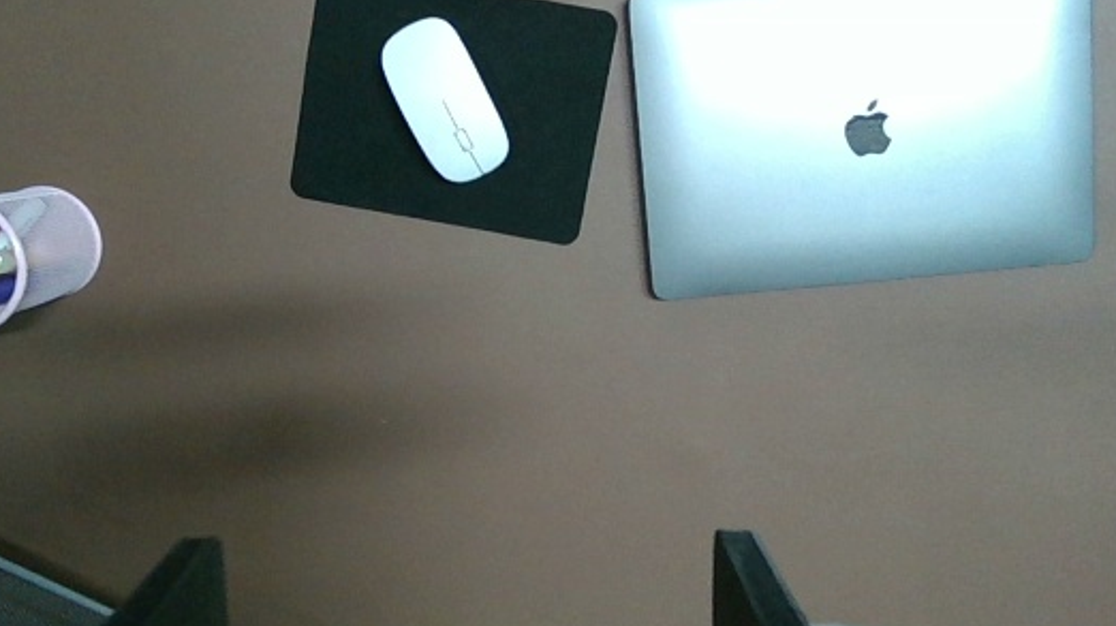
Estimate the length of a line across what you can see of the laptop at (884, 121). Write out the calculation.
True size ≈ 30.2 cm
Edges: (640, 145), (1091, 102)
Size in pixels = √((1091 - 640)² + (145 - 102)²) = 453 px
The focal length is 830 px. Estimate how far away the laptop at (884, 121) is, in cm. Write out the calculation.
Depth = focal length × true size / size in pixels = 830 × 30.2 / 453 = 55.3 cm
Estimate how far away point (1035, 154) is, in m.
0.55
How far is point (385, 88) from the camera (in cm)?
56.9
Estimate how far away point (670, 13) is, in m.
0.55
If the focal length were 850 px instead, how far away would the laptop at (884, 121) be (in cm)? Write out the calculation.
Depth = focal length × true size / size in pixels = 850 × 30.2 / 453 = 56.7 cm
